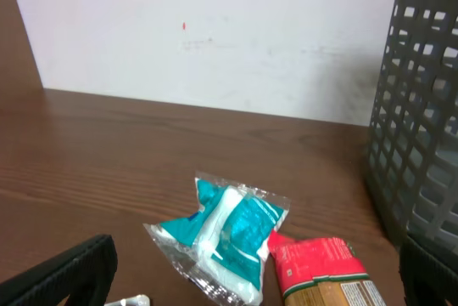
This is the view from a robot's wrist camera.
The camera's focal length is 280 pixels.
> how much to nudge the hand left or right for the blue-and-white pack located at (211, 242)
(Unit: cm)
My estimate is 2.8cm left.
> how much to nudge the hand left or right for the dark grey lattice basket located at (441, 151)
(Unit: cm)
My estimate is 16.6cm right.
> With 10cm more along my pointing direction, would I still be short of the dark grey lattice basket located at (441, 151)?
Yes
